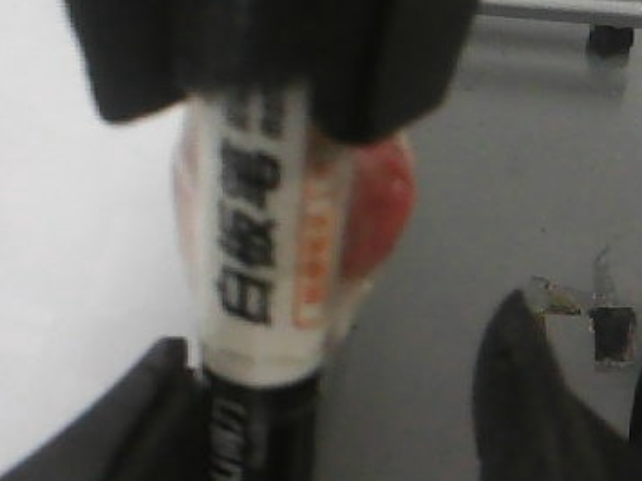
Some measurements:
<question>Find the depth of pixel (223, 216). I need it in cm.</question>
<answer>approximately 8.2 centimetres</answer>
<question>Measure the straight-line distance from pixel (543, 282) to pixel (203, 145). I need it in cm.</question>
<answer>approximately 104.8 centimetres</answer>
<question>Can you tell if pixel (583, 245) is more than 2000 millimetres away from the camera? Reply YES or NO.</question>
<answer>NO</answer>
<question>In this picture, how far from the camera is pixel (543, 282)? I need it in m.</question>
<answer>approximately 1.086 metres</answer>
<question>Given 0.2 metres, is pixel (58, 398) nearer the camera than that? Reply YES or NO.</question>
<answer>NO</answer>
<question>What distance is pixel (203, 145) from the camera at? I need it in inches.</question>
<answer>approximately 3.1 inches</answer>
